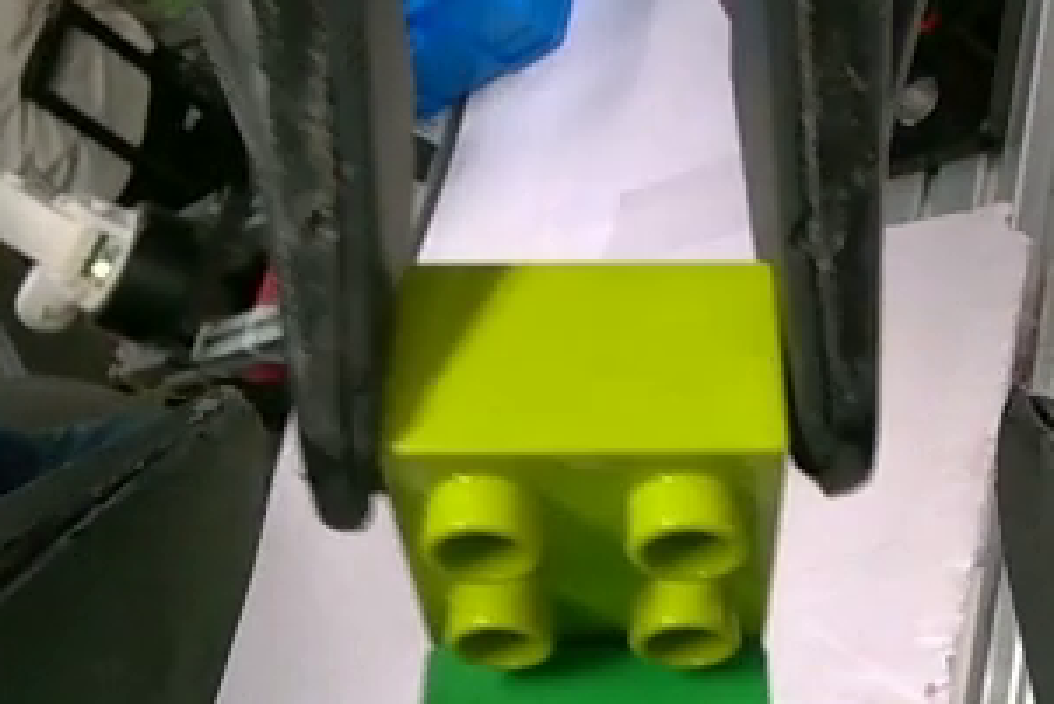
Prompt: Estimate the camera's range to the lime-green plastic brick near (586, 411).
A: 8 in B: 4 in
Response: B

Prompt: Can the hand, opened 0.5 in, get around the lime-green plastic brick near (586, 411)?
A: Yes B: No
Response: B

